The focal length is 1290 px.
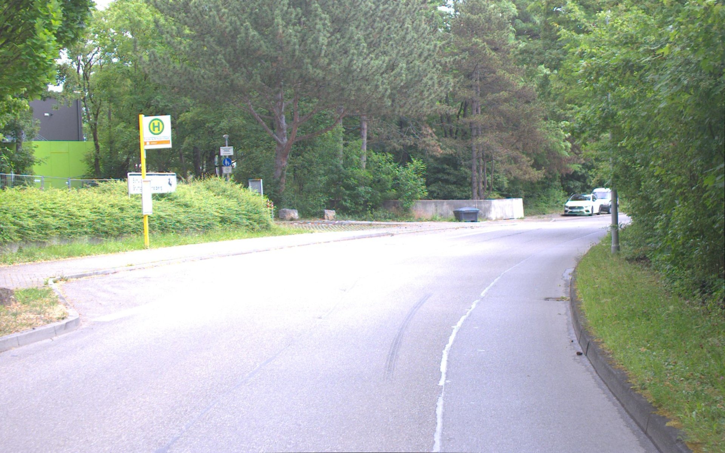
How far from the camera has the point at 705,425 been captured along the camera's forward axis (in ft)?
25.3

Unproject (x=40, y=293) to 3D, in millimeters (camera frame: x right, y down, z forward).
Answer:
(-4455, 994, 18021)

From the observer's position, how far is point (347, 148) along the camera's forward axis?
6102 centimetres

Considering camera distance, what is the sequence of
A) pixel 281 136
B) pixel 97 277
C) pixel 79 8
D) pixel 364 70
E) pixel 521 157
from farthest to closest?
pixel 521 157 → pixel 281 136 → pixel 364 70 → pixel 97 277 → pixel 79 8

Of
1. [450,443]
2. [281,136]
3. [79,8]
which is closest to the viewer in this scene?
[450,443]

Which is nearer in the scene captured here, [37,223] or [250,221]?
[37,223]

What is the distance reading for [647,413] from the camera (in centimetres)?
874

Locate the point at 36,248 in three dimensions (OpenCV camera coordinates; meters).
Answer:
(-7.08, 0.59, 28.33)

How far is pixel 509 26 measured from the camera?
70713mm

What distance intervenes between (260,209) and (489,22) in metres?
30.1

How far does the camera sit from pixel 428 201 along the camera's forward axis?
206ft

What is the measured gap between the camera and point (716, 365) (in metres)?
10.3

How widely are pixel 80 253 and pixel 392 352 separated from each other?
17.3 metres

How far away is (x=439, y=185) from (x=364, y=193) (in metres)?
14.5

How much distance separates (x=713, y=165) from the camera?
1454 cm

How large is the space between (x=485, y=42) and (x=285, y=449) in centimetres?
6231

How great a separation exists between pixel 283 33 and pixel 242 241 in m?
16.9

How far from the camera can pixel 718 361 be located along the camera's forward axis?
34.1 feet

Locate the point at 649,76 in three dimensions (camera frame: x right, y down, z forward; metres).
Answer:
(3.33, -1.66, 14.87)

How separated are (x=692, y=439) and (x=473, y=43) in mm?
63359

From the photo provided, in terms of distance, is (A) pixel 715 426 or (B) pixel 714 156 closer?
(A) pixel 715 426

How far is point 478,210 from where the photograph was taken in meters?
62.1

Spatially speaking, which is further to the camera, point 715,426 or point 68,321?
point 68,321
